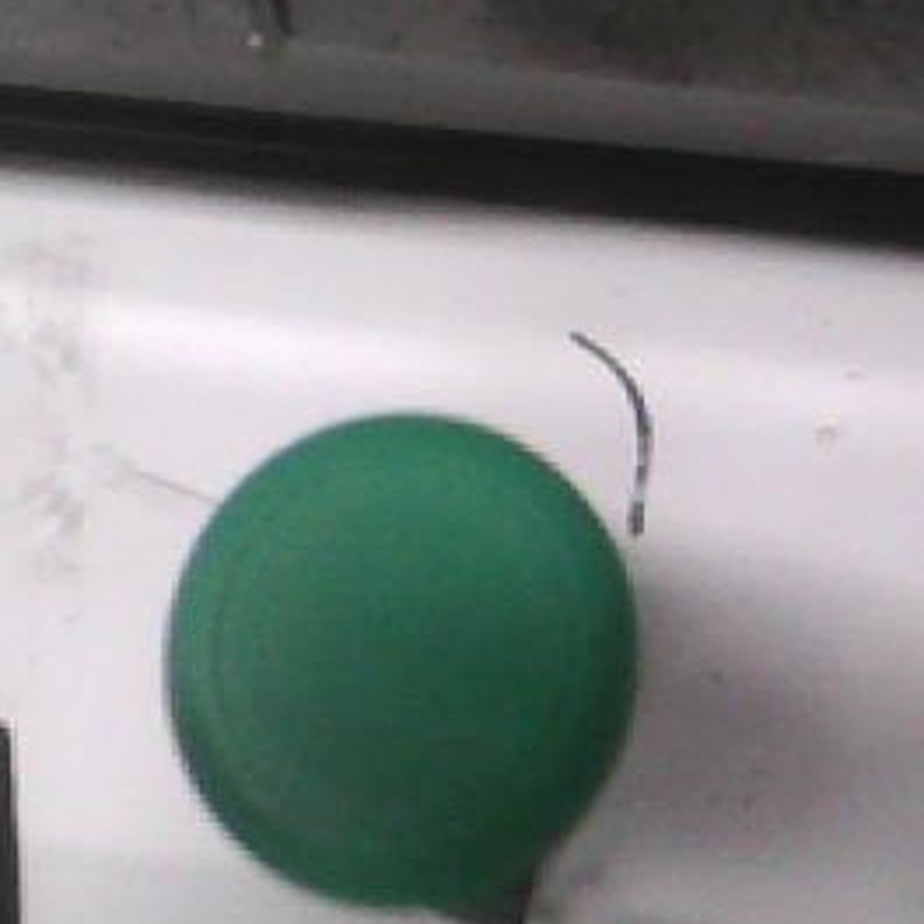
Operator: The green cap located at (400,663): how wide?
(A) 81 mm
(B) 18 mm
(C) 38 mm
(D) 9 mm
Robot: (C) 38 mm
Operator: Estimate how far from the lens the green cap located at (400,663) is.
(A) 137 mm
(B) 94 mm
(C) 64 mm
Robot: (A) 137 mm
